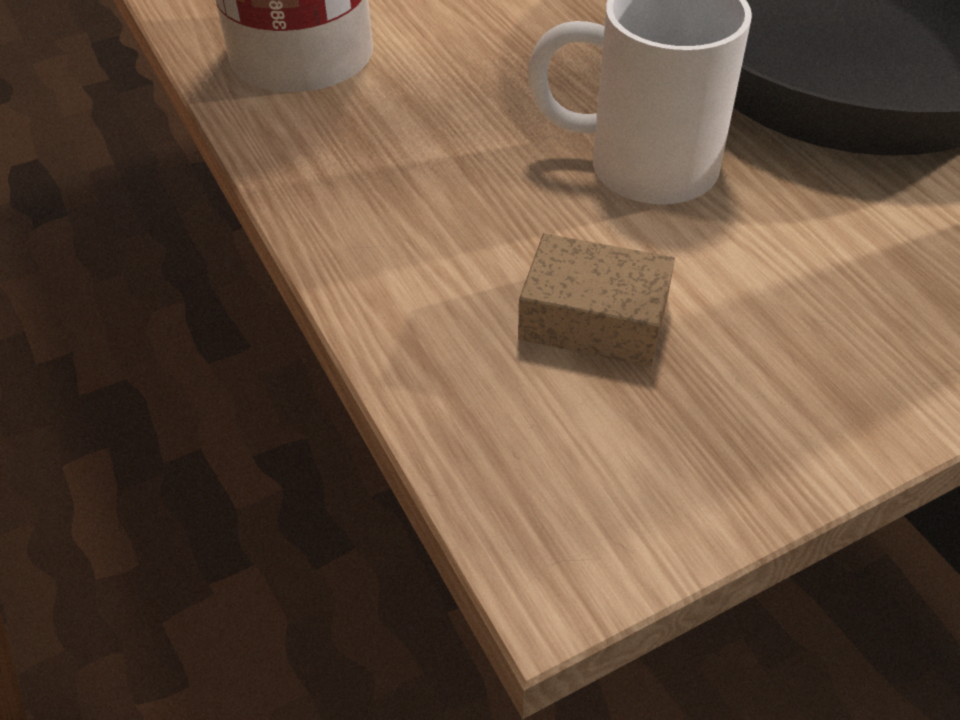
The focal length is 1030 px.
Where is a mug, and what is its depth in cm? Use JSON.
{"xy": [654, 92], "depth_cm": 48.3}
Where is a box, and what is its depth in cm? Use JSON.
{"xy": [595, 299], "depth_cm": 44.8}
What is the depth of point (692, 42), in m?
0.529
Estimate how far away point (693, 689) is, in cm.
113.5
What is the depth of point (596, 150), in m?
0.540
